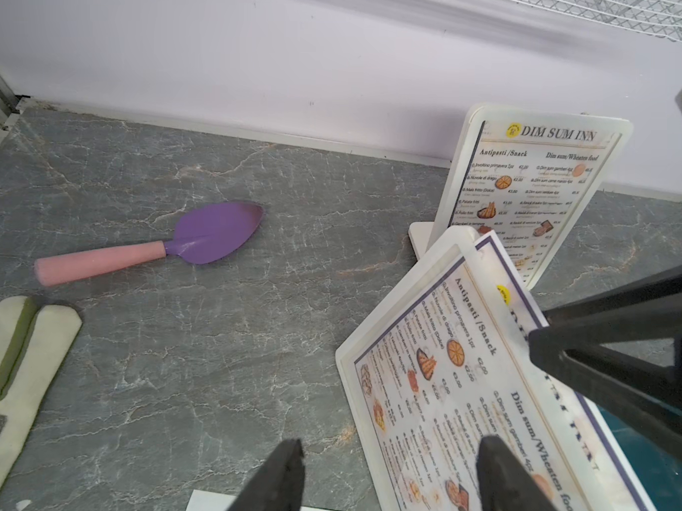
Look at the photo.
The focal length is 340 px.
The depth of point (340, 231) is four hundred fifty-three millimetres.
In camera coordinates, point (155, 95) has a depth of five hundred sixteen millimetres.
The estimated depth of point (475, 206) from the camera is three hundred twenty-six millimetres.
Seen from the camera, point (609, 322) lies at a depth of one hundred thirteen millimetres.
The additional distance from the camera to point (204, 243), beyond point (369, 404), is one hundred eight millimetres.
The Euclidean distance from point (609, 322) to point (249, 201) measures four hundred eighteen millimetres.
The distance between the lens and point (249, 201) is four hundred sixty millimetres.
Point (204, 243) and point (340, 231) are one hundred sixty-two millimetres apart.
